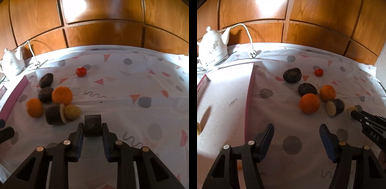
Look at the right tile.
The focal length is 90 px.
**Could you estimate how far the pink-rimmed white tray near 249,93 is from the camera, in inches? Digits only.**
6.2

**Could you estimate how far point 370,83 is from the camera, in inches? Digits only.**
14.0

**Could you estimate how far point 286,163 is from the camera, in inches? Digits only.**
4.0

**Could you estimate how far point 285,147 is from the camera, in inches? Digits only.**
4.7

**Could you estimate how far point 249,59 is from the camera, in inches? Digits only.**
10.4

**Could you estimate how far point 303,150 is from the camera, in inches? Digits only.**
4.7

